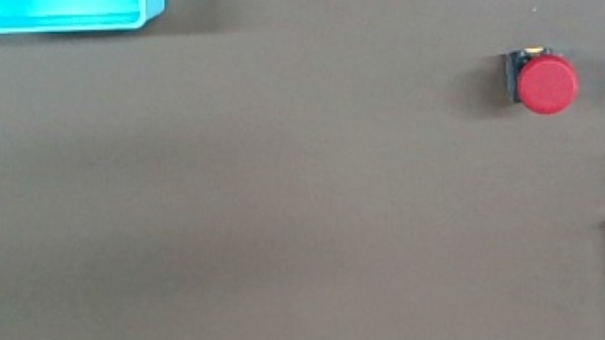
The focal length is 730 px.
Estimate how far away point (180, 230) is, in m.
0.565
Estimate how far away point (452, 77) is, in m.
0.544
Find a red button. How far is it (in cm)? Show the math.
Location: (546, 86)
Edge pixels: (518, 84), (577, 84)
Span in the image = 577 - 518 = 59 px
Physical span ≈ 3.9 cm
Depth = focal length * physical span / span in the image = 730 * 3.9 / 59 = 48.3 cm
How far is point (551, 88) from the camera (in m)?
0.471
